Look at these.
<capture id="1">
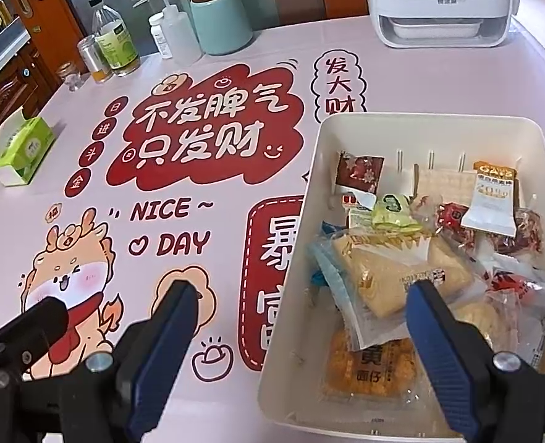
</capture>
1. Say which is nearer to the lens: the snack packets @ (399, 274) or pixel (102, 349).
snack packets @ (399, 274)
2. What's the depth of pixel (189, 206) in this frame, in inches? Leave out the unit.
19.4
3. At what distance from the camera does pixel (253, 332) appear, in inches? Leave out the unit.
14.6
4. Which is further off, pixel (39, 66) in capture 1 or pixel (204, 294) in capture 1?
pixel (39, 66) in capture 1
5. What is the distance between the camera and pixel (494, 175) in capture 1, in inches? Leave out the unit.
14.0
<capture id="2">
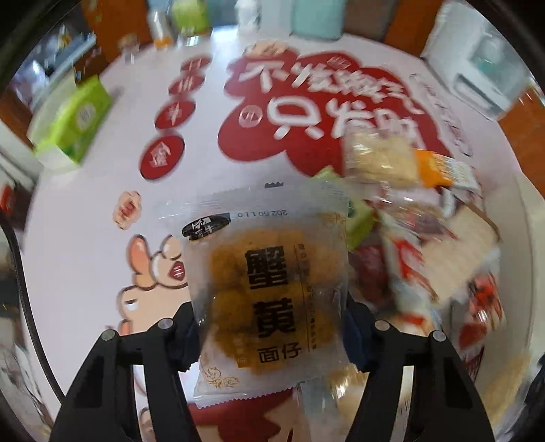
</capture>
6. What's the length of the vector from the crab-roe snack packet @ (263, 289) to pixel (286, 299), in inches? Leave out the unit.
0.5
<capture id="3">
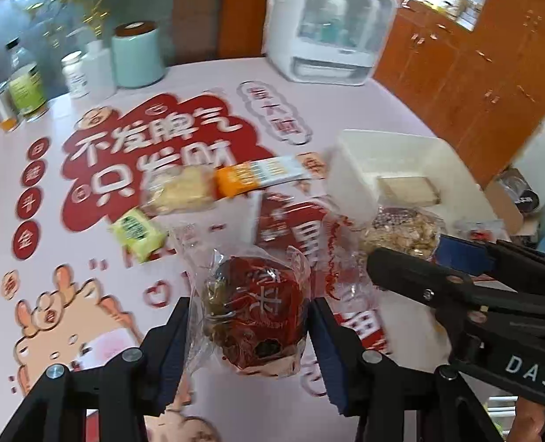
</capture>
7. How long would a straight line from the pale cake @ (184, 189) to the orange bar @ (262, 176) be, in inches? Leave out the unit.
4.1
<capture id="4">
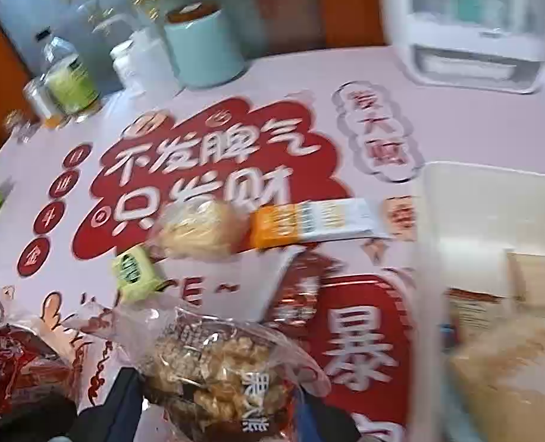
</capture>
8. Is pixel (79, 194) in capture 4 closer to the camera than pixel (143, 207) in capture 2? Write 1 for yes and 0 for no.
0
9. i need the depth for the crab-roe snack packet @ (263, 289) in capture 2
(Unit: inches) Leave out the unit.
3.7
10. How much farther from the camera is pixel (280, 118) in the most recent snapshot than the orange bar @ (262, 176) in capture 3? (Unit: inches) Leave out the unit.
5.0
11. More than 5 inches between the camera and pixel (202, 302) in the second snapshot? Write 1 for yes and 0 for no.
0
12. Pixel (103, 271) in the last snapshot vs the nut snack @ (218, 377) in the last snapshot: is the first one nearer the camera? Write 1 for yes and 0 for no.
0
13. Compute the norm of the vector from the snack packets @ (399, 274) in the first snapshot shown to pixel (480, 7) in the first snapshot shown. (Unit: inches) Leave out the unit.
18.9
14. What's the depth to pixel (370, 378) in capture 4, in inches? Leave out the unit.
9.8
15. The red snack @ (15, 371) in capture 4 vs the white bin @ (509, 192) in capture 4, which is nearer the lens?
red snack
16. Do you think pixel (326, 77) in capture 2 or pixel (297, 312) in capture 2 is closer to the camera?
pixel (297, 312) in capture 2
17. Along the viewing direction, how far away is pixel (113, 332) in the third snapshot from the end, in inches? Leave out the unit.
2.5
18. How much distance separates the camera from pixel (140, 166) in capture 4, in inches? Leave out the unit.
18.2
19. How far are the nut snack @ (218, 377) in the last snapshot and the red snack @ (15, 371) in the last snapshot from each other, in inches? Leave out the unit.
3.3
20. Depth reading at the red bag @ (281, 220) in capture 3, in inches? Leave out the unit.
12.8
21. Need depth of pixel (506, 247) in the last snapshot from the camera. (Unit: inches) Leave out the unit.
11.6
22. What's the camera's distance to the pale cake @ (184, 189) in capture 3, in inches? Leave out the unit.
12.0
